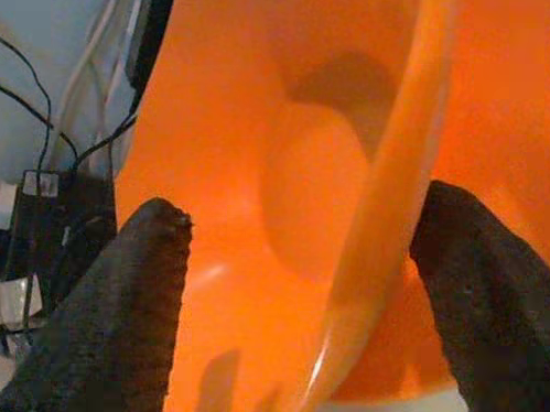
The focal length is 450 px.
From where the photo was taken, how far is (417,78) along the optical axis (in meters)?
0.070

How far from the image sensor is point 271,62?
0.202 metres

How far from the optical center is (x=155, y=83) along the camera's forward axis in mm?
221

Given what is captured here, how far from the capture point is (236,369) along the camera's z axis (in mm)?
154

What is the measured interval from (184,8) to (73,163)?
0.370 m

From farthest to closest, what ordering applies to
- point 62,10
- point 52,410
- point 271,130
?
point 62,10, point 271,130, point 52,410

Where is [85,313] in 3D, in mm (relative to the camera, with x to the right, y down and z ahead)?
(-28, 16, 67)

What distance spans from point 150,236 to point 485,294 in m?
0.059

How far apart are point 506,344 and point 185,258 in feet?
0.204

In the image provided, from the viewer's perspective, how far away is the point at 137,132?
232mm

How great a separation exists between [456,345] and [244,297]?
0.117 metres

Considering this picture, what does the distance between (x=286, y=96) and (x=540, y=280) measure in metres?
0.154

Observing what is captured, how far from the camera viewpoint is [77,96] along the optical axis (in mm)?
474

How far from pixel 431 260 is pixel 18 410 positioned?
71 millimetres

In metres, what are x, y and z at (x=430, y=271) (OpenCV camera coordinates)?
(0.030, 0.013, 0.088)

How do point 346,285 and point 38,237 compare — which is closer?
point 346,285

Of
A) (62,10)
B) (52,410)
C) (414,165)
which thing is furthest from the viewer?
(62,10)

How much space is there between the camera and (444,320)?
0.083m

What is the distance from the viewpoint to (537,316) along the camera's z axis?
64mm

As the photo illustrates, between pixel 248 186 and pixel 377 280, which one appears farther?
pixel 248 186

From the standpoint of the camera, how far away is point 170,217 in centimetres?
9.3

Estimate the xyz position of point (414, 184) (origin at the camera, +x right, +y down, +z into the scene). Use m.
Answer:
(0.024, -0.004, 0.078)

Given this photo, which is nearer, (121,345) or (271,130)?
(121,345)
